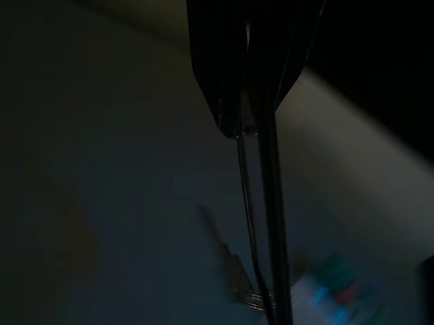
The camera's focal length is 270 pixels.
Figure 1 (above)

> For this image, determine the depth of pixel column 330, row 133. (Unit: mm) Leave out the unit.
852
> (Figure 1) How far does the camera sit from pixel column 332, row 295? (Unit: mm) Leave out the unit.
305
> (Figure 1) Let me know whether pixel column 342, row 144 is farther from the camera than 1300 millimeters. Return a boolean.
False
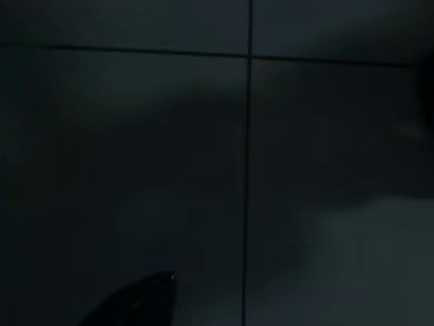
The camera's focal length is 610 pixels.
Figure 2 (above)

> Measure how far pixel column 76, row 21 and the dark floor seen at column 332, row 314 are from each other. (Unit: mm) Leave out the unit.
353
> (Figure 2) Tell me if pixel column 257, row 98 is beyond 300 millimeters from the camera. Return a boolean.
True
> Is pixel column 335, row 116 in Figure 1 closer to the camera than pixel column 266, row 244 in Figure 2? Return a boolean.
False
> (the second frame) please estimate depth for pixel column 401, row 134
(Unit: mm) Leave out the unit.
526
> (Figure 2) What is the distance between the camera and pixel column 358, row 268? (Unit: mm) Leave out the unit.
560
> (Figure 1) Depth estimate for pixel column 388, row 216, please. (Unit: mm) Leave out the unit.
873
